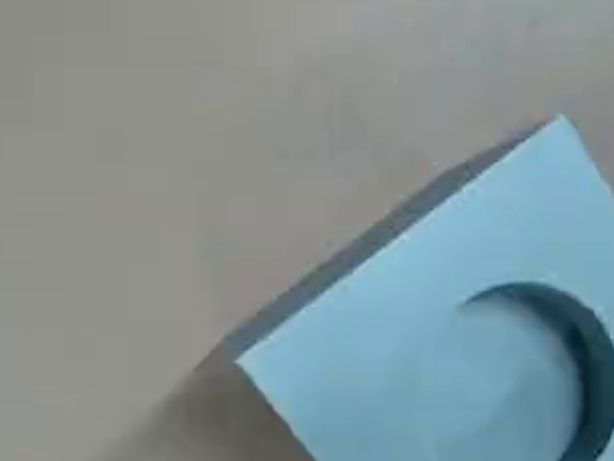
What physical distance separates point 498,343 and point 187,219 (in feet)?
0.338

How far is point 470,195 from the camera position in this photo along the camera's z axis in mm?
169

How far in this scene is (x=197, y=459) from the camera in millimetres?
233

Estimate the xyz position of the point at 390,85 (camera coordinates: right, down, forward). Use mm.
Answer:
(27, -45, 250)

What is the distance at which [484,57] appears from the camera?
0.254 metres

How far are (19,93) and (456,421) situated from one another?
15.2 cm

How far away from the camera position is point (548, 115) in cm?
25.6

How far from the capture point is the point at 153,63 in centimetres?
24.1

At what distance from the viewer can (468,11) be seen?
255mm

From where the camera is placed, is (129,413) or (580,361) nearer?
(580,361)

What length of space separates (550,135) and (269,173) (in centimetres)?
9.6

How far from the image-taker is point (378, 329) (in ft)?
0.535

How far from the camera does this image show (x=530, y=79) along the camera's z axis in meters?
0.256

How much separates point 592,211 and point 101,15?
150mm

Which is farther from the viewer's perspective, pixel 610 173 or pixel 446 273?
pixel 610 173

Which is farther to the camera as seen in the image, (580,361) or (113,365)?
(113,365)

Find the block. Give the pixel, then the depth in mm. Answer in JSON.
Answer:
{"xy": [496, 373], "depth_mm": 179}

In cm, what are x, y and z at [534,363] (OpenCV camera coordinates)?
(5.5, 3.2, 18.1)
